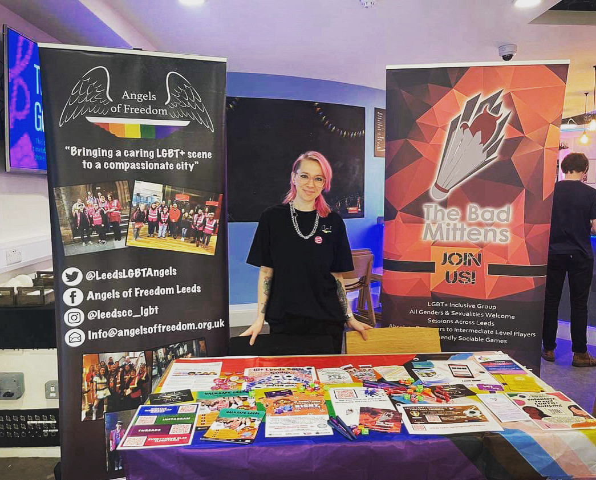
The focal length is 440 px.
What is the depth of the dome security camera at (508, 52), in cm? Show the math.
Edges: (498, 51), (516, 51)
Physical size across the line of sight ~ 16.8 cm
Size in pixels = 516 - 498 = 18 px
Depth = focal length * physical size / size in pixels = 440 * 16.8 / 18 = 410.7 cm
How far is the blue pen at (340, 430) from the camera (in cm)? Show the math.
Edges: (329, 419), (351, 440)
Physical size across the line of sight ~ 8.8 cm
Size in pixels = sqrt((351 - 329)**2 + (440 - 419)**2) = 30 px
Depth = focal length * physical size / size in pixels = 440 * 8.8 / 30 = 129.1 cm
